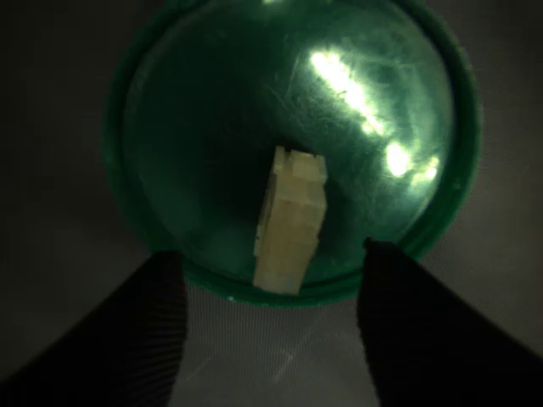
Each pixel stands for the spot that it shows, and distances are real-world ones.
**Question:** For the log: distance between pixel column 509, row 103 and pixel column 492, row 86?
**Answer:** 0.006 meters

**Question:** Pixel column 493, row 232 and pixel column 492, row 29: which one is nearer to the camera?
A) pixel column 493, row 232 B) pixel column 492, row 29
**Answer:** B

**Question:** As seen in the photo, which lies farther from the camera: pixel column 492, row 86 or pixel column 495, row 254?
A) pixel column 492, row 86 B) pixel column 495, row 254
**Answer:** B

